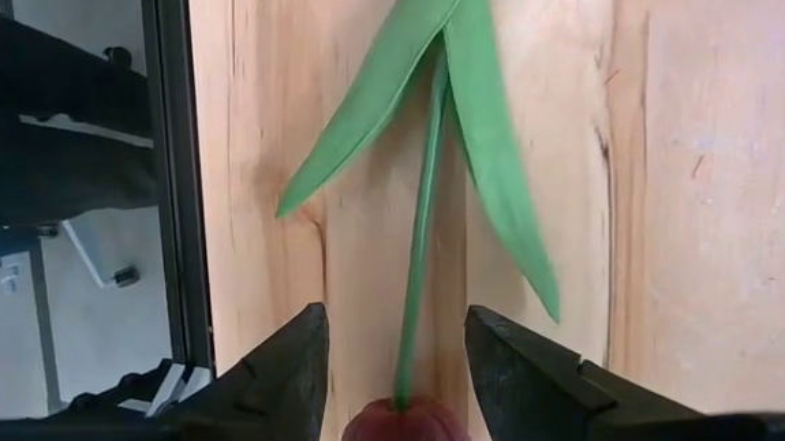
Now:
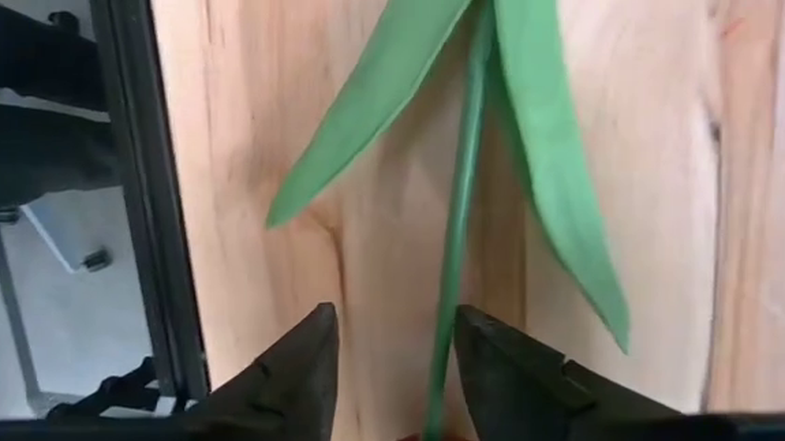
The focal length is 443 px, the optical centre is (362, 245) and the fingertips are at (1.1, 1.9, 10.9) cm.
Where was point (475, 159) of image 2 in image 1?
[435, 169]
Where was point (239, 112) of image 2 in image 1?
[251, 132]
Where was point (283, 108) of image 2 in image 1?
[284, 130]
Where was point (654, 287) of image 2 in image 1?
[568, 270]
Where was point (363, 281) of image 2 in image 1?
[341, 267]
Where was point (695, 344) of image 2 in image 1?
[599, 314]
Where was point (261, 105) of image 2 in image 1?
[268, 126]
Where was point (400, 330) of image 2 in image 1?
[369, 308]
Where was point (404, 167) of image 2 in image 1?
[373, 176]
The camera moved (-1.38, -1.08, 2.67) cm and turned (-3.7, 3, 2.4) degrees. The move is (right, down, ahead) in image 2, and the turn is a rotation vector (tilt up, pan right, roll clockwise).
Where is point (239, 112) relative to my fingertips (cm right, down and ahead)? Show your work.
In image 1: (251, 132)
Lens distortion: small
Without the rotation = (251, 132) rotated by (3.7, -3, -2.4) degrees = (218, 104)
Parallax in x = 218 - 239 = -21 px
Pixels from centre = 218 - 362 = -144 px
Depth = (focal length * move right - pixels from centre * move ahead) / parallax = (443 * (-1.38) - (-144) * 2.67) / (-21) = (-611.34 - (-384.48)) / (-21) = -226.86 / (-21) = 10.8 cm
Right of the camera = (x - centre x) * depth / focal length = (239 - 362) * 10.8 / 443 = -3.0 cm
Down from the camera = (y - centre y) * depth / focal length = (112 - 245) * 10.8 / 443 = -3.2 cm
Offset = (right, down, depth) - fingertips = (-3.0, -3.2, 10.8) - (1.1, 1.9, 10.9) = (-4.1, -5.1, -0.1) cm
Between the fingers? no
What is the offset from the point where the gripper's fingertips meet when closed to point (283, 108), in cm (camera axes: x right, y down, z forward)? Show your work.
In image 1: (284, 130)
Lens distortion: small
Without the rotation = (284, 130) rotated by (3.7, -3, -2.4) degrees = (253, 101)
Parallax in x = 253 - 283 = -30 px
Pixels from centre = 253 - 362 = -109 px
Depth = (focal length * move right - pixels from centre * move ahead) / parallax = (443 * (-1.38) - (-109) * 2.67) / (-30) = (-611.34 - (-291.03)) / (-30) = -320.31 / (-30) = 10.7 cm
Right of the camera = (x - centre x) * depth / focal length = (283 - 362) * 10.7 / 443 = -1.9 cm
Down from the camera = (y - centre y) * depth / focal length = (108 - 245) * 10.7 / 443 = -3.3 cm
Offset = (right, down, depth) - fingertips = (-1.9, -3.3, 10.7) - (1.1, 1.9, 10.9) = (-3.0, -5.2, -0.2) cm
Between the fingers? no
